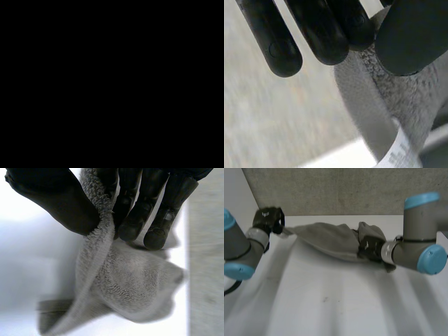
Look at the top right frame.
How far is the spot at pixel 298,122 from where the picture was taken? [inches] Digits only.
23.5

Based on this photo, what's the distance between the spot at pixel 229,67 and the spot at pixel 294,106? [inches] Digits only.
6.0

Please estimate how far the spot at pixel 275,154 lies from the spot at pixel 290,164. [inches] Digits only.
1.5

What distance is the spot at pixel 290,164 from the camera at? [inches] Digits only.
23.9

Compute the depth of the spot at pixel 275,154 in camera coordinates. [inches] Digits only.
23.8

